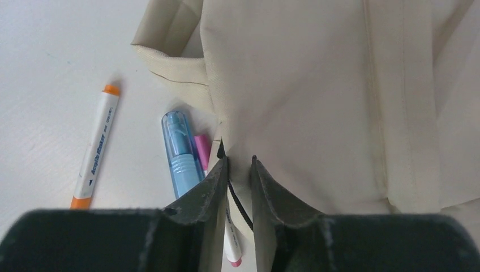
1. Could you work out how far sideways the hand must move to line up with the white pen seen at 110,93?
4.1 inches left
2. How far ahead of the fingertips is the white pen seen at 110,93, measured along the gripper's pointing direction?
approximately 2.7 inches
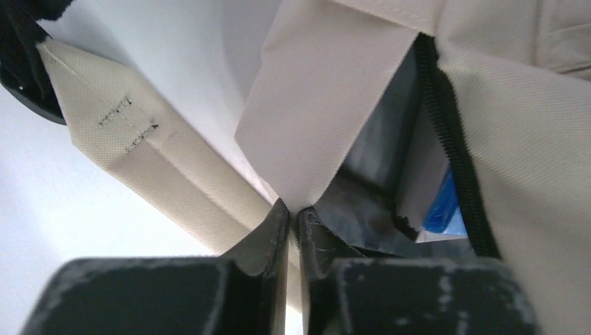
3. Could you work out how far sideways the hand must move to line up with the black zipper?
2.4 inches right
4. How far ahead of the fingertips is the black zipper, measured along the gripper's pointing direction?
approximately 0.8 inches
